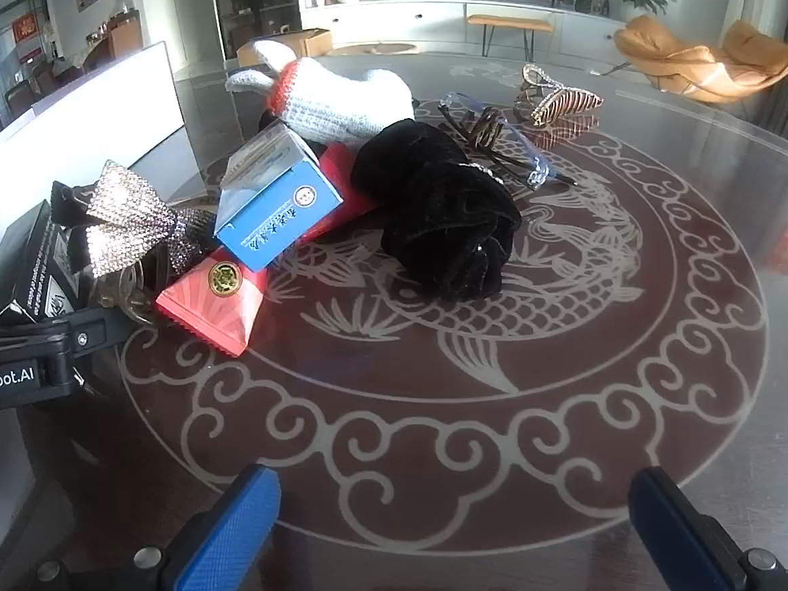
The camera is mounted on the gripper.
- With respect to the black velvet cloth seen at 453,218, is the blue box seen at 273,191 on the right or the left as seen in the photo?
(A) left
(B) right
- (A) left
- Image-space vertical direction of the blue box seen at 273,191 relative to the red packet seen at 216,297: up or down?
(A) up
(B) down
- (A) up
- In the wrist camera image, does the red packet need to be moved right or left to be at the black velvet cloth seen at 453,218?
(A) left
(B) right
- (B) right
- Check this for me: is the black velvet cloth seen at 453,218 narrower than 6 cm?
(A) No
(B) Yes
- (B) Yes
